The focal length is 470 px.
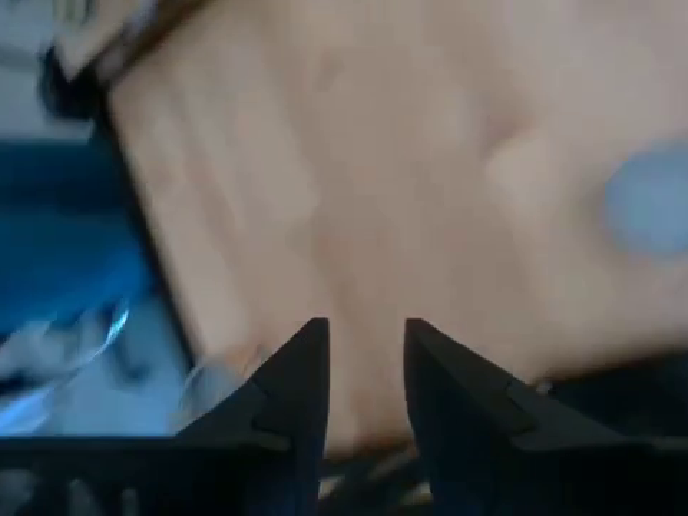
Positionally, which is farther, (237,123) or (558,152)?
(237,123)

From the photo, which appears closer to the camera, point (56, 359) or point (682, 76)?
point (682, 76)

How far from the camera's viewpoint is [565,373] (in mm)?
344

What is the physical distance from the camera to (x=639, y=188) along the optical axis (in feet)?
0.877

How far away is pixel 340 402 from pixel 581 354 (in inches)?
8.00

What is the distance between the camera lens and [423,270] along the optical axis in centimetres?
38.0

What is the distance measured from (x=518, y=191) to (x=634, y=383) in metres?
0.151

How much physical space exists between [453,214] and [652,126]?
0.141m

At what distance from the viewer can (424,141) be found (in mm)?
369

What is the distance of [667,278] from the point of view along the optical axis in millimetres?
314

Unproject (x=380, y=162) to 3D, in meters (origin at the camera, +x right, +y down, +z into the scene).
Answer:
(0.030, -0.079, 0.386)

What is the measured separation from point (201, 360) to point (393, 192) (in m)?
0.272

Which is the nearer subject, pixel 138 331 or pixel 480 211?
pixel 480 211

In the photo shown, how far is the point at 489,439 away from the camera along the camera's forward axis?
6.8cm

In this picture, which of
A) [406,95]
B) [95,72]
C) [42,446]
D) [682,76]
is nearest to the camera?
[42,446]

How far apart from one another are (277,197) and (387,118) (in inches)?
4.87

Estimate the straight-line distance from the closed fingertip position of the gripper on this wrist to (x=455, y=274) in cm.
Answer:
27.3

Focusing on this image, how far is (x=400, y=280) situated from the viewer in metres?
0.389

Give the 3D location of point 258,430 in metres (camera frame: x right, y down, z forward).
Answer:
(-0.010, 0.021, 0.056)

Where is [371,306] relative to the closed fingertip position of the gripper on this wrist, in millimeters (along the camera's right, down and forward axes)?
(17, 23, 291)

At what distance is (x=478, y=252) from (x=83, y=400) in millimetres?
1687

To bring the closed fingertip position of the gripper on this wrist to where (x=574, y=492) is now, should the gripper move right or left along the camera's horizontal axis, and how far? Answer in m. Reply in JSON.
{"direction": "right", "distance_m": 0.017}

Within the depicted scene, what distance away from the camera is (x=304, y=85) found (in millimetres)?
406

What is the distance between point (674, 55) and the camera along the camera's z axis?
0.984ft

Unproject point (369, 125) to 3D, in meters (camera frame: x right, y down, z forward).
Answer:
(0.021, -0.111, 0.387)

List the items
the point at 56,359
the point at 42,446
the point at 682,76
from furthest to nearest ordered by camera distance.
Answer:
the point at 56,359 → the point at 682,76 → the point at 42,446

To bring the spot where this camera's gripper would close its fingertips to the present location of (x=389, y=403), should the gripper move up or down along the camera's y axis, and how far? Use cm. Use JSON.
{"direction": "down", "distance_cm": 10.8}
